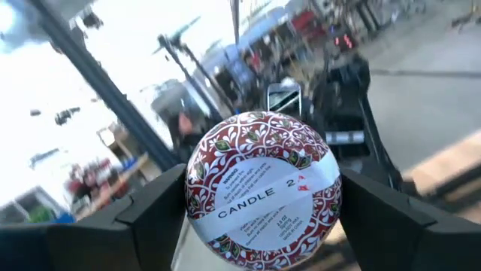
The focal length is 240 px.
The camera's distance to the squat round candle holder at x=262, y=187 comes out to 3 inches.
